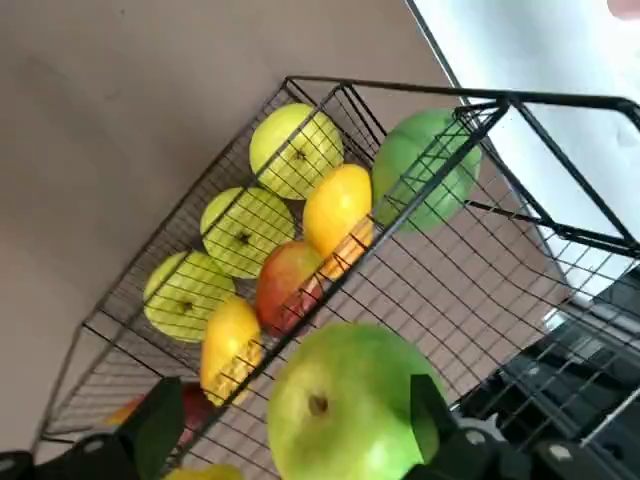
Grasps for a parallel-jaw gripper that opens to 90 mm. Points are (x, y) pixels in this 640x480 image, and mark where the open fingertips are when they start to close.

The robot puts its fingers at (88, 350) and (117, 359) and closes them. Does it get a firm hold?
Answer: Yes

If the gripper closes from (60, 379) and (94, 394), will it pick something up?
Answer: Yes

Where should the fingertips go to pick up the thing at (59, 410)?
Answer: [[82, 356], [108, 371]]

